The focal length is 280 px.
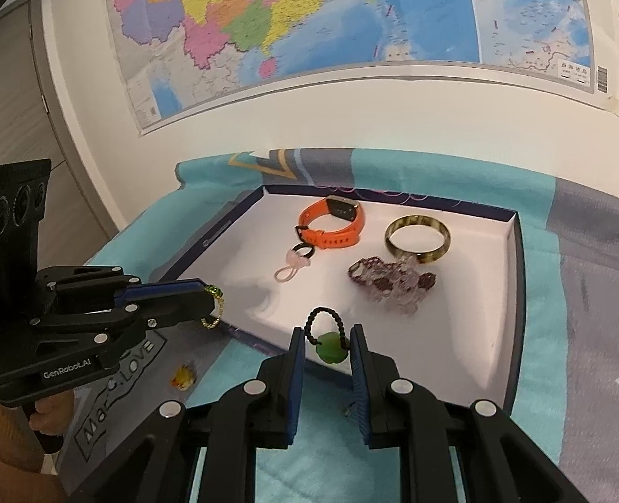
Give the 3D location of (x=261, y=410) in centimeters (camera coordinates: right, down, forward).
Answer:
(-1.5, 4.6, 7.1)

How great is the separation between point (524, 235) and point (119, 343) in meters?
0.320

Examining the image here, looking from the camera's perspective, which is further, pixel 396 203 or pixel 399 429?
pixel 396 203

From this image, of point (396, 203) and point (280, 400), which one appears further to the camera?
point (396, 203)

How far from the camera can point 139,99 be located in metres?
0.529

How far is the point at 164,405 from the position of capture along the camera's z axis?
0.214 feet

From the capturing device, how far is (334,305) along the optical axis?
212 millimetres

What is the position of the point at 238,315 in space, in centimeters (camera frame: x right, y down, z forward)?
(-6.1, 5.4, 22.7)

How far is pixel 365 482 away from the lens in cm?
11.0

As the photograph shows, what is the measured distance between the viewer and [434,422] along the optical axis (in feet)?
0.189

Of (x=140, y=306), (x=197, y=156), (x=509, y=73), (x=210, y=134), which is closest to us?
(x=140, y=306)

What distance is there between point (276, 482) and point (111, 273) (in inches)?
6.67

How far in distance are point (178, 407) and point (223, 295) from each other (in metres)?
0.190

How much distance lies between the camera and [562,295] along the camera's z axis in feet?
0.500

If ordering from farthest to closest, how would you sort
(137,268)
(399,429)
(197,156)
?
1. (197,156)
2. (137,268)
3. (399,429)

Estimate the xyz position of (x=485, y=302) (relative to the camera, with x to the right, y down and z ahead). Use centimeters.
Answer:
(13.2, 3.7, 17.6)

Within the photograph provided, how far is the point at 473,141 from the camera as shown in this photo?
0.835 feet

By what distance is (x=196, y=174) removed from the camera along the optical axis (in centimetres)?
53.4

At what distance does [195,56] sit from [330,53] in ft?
0.877

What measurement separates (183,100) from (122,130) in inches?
16.22

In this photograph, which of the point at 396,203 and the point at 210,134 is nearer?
the point at 396,203

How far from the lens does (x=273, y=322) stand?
0.214m

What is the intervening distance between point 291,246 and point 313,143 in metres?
0.182
